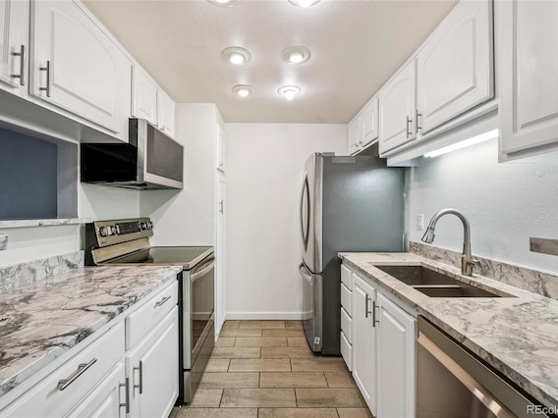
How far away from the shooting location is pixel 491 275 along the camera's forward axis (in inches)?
59.4

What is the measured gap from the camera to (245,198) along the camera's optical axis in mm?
3357

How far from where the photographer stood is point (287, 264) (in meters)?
3.36

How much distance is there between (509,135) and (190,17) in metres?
1.55

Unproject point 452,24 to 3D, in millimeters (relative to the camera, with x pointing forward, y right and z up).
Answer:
(1401, 839, 897)

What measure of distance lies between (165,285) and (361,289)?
121cm

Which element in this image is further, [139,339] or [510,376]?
[139,339]

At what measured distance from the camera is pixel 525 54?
3.22ft

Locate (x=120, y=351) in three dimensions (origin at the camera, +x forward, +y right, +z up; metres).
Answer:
(1.12, -0.62, -0.56)

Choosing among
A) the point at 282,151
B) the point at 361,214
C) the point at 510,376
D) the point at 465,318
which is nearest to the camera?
the point at 510,376

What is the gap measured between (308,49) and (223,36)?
521 millimetres

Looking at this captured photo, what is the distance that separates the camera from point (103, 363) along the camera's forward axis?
100 centimetres

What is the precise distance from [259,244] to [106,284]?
6.82 feet

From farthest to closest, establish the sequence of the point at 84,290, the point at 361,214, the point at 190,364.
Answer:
the point at 361,214
the point at 190,364
the point at 84,290

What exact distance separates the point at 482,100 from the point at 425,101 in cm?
48

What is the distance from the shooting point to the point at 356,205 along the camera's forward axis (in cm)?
241

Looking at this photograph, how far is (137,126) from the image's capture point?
5.88ft

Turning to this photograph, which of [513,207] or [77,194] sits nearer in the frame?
[513,207]

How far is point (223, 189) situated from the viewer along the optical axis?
10.3ft

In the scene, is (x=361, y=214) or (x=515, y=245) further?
(x=361, y=214)

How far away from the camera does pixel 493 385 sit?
2.49 feet

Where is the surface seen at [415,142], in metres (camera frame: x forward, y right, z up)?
(1.80, 0.84, 0.41)

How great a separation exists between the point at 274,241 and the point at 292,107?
150 centimetres
